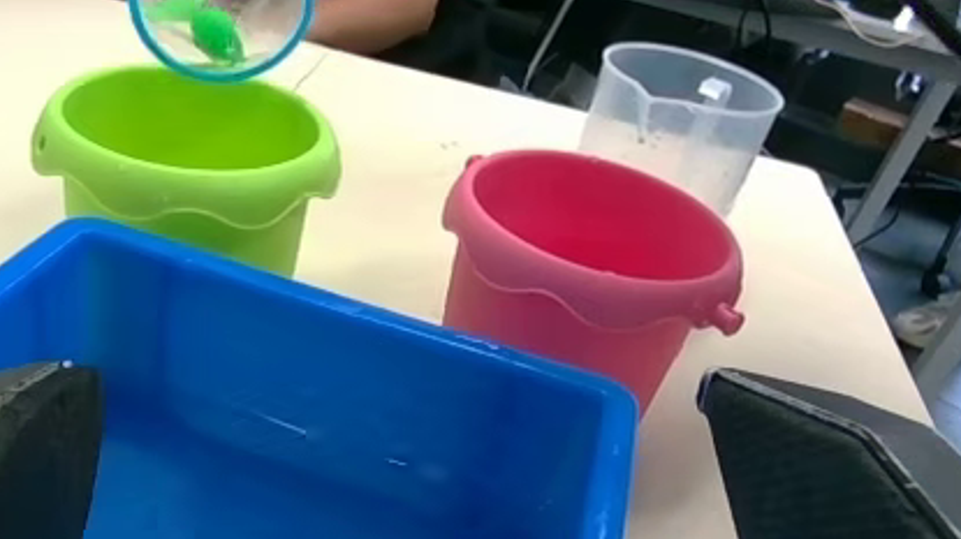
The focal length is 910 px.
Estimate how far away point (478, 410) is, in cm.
26.8
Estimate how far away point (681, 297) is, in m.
0.293
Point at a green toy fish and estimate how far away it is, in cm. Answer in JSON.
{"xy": [186, 8], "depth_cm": 33.7}
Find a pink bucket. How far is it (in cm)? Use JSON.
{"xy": [624, 297], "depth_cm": 28.9}
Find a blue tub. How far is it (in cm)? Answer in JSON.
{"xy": [362, 507], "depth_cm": 29.3}
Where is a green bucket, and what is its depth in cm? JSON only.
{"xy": [130, 172], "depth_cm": 30.9}
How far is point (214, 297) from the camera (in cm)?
28.2
